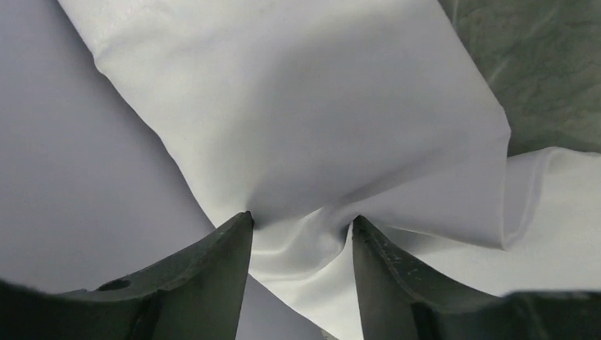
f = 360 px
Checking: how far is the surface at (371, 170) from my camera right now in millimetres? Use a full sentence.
The camera's distance to the surface at (371, 170) comes out to 130 mm.

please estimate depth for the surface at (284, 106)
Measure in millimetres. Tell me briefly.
The surface at (284, 106) sits 128 mm from the camera.

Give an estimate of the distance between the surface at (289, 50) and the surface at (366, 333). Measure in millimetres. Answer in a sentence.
The vector from the surface at (289, 50) to the surface at (366, 333) has a length of 92 mm.

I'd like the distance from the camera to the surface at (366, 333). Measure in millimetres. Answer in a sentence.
From the lens, the surface at (366, 333) is about 101 mm away.

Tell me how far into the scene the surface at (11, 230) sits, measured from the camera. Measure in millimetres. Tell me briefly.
The depth of the surface at (11, 230) is 117 mm.

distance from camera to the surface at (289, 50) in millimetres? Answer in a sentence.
Along the camera's viewing axis, the surface at (289, 50) is 118 mm out.

